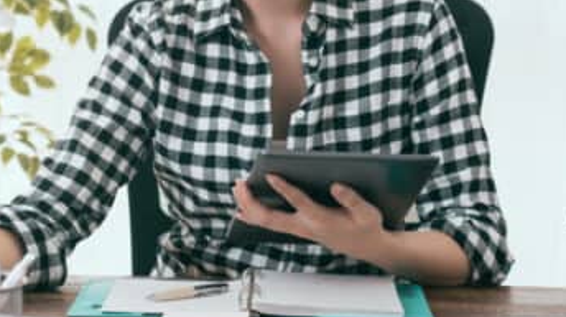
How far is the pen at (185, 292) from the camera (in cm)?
143.2
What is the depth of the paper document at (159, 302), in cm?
140.9
